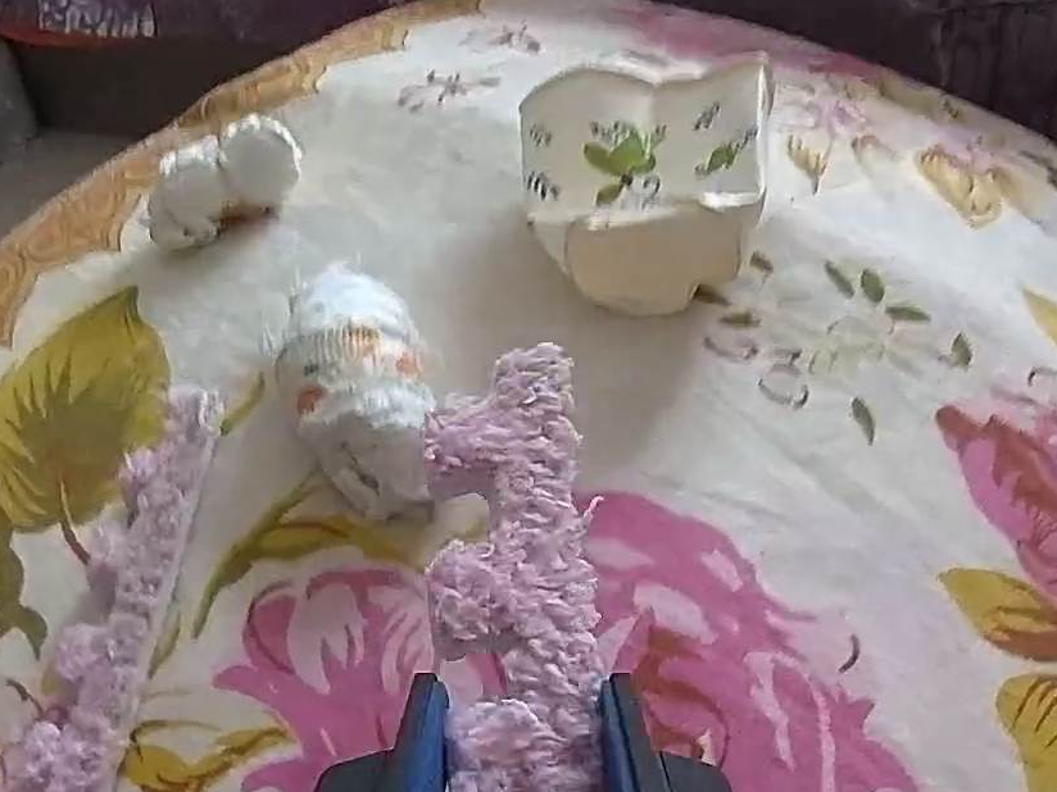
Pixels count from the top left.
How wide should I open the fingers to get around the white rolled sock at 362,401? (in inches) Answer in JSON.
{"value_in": 1.3}
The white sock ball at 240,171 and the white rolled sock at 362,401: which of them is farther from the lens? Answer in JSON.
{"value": "white sock ball"}
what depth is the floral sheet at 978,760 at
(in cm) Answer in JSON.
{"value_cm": 14.4}
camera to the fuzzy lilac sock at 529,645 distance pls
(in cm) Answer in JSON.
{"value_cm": 12.1}
